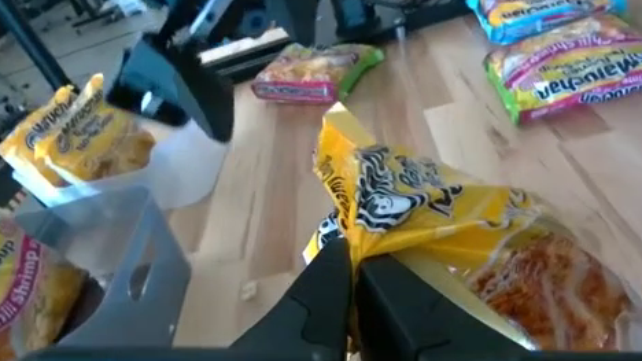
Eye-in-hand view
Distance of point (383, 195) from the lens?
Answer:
Around 10.2 cm.
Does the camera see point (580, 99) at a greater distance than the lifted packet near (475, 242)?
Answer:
yes
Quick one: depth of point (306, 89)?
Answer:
It's about 52.1 cm away.
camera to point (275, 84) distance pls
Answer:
Roughly 54.5 cm from the viewpoint.
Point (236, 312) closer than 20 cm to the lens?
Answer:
no
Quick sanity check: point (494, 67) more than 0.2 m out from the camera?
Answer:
yes
